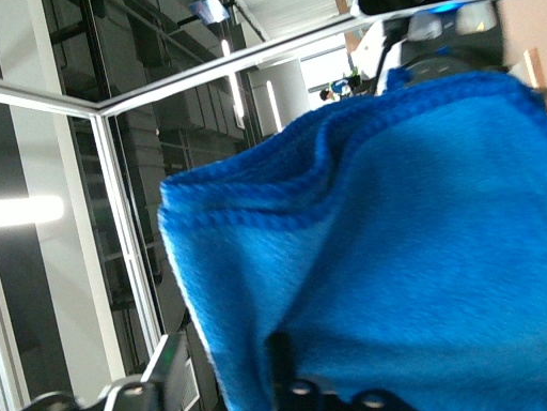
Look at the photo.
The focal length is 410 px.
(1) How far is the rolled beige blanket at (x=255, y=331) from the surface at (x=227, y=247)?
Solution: Not in frame.
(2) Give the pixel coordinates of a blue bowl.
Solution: Blue bowl not found.
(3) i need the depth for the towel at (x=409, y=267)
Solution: ~5.5 in.
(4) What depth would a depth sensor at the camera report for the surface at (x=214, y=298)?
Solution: ~5.0 in.
